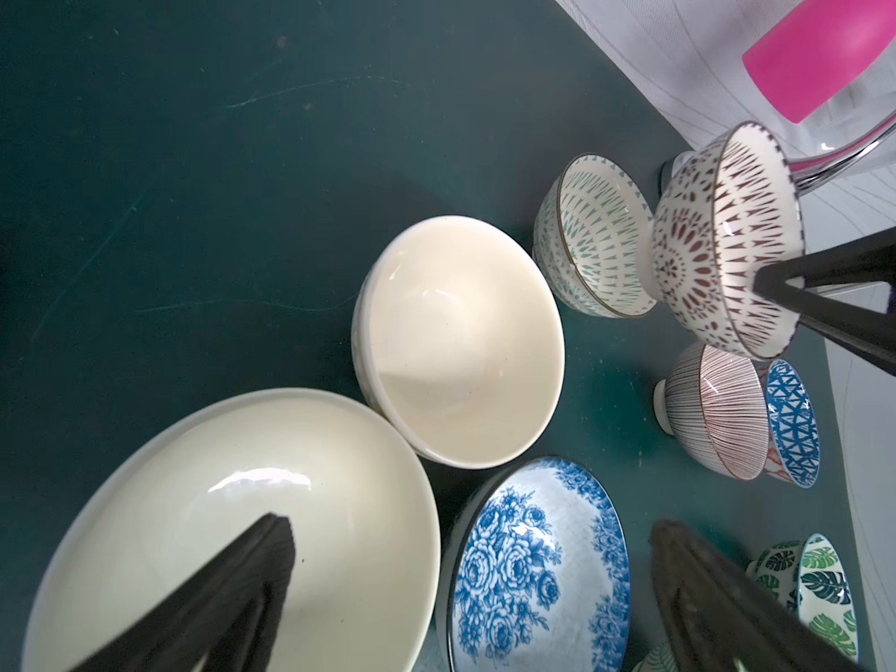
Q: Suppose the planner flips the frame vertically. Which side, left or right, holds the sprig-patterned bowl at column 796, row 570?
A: Right.
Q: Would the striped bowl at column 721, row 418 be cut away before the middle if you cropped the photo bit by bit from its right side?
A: Yes.
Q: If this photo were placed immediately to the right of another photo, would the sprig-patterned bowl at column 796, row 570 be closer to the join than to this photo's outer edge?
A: No.
